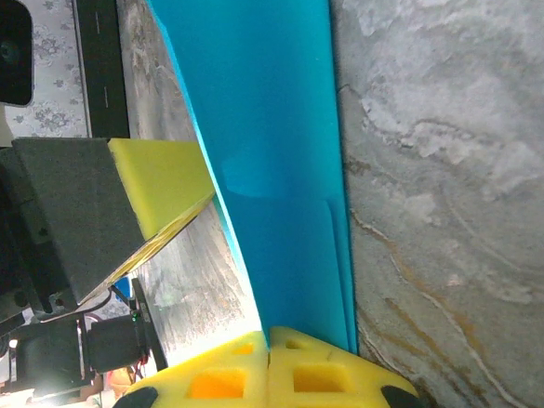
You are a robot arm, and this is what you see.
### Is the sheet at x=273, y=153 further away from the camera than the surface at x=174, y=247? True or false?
false

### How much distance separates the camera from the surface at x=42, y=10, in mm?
Roughly 551 mm from the viewpoint.

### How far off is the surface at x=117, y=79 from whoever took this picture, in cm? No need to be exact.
Its depth is about 41 cm.

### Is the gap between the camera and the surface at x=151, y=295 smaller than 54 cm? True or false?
true

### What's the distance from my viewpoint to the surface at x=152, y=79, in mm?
It's 257 mm away.

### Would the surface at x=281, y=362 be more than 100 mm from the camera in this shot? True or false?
false

